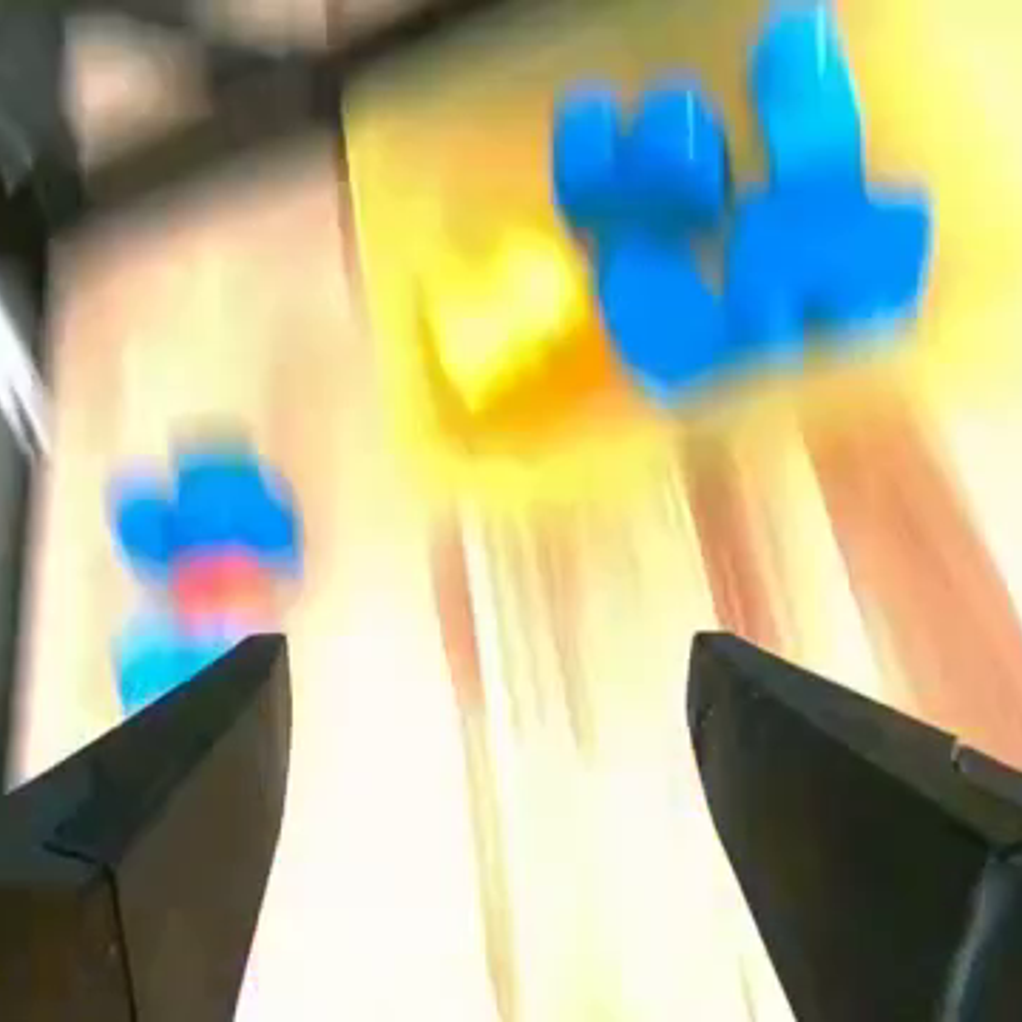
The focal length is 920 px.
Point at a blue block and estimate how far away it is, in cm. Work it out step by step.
Location: (827, 259)
Edge pixels: (827, 188), (827, 327)
Size in the image = 327 - 188 = 139 px
Real size ≈ 4.9 cm
Depth = focal length × real size / size in the image = 920 × 4.9 / 139 = 32.4 cm
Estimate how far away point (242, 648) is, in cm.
10.2
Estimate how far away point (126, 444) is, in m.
0.463
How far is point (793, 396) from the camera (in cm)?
33.4
